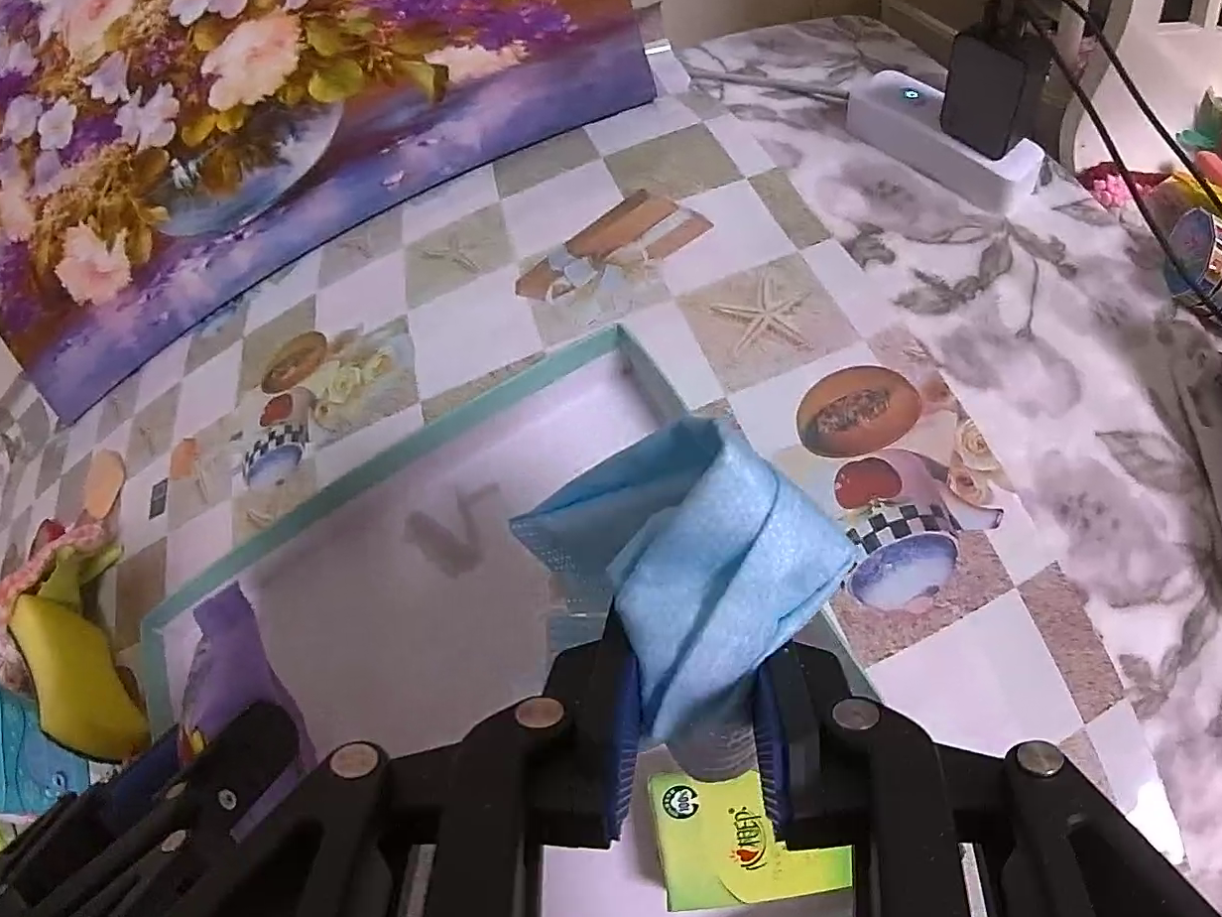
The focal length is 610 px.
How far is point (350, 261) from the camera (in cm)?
33.9
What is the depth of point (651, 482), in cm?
11.4
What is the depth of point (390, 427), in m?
0.271
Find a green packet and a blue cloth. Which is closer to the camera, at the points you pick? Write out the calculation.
Green packet: at (724, 854), depth ≈ 15.0 cm
Blue cloth: at (713, 554), depth ≈ 10.0 cm
Compare the depths: 10.0 < 15.0
Closer to the camera: blue cloth
